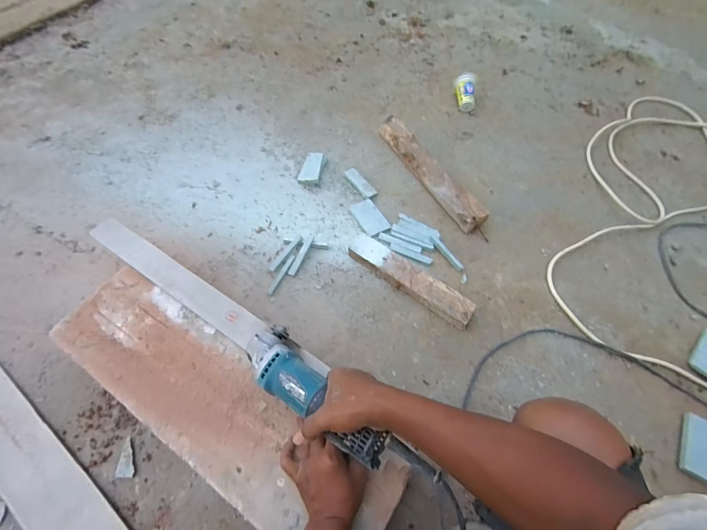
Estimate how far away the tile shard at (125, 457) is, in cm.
56.9
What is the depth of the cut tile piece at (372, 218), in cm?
80.8
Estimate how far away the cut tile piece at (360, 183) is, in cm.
85.5
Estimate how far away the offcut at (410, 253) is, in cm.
76.5
